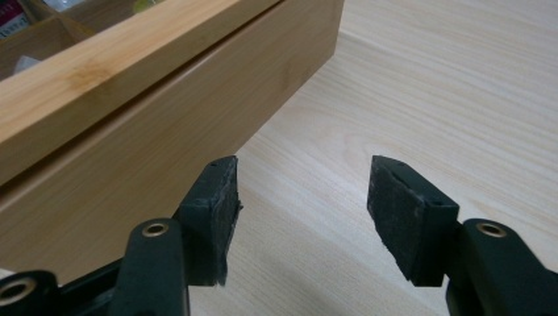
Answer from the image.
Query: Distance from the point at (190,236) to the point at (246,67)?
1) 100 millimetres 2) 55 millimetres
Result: 1)
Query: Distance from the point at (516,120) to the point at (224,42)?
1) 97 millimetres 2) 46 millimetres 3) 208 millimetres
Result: 3)
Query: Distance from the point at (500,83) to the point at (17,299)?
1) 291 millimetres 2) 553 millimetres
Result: 1)
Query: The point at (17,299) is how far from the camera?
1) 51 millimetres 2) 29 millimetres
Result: 1)
